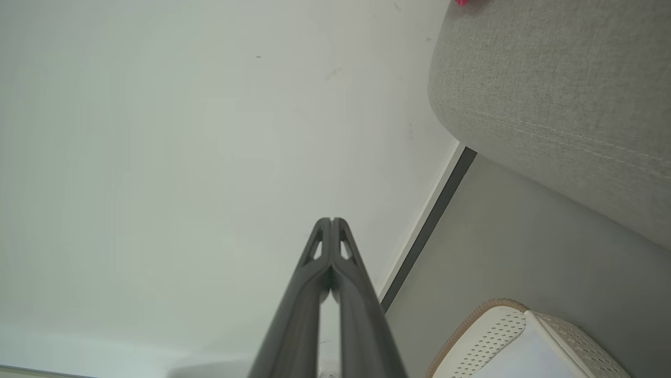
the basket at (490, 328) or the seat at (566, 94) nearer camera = seat
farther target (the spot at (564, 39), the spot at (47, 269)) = spot at (47, 269)
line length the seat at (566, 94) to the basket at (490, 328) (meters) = 0.410
